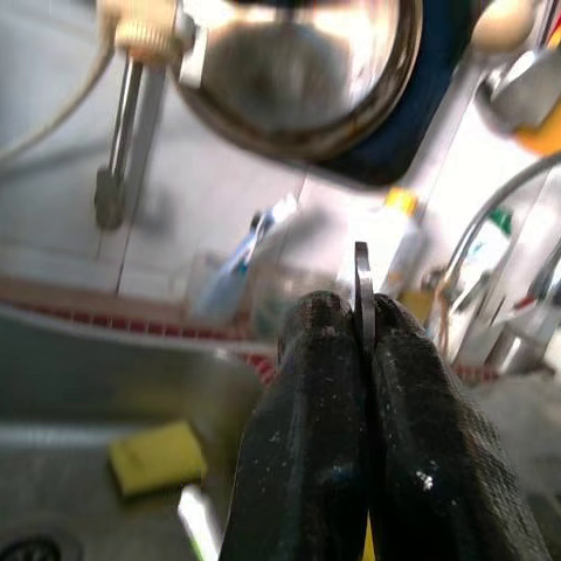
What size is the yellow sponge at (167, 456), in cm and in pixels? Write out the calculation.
Actual size ≈ 9.3 cm
Opposite edges: (115, 472), (199, 447)
Size in pixels = sqrt((199 - 115)^2 + (472 - 447)^2) = 88 px
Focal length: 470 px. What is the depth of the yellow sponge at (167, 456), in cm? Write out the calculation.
Distance = focal length * actual size / size in pixels = 470 * 9.3 / 88 = 49.7 cm
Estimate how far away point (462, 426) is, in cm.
6.0
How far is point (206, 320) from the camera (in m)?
0.570
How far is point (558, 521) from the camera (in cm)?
63.0
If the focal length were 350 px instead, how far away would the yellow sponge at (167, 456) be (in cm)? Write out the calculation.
Distance = focal length * actual size / size in pixels = 350 * 9.3 / 88 = 37.0 cm
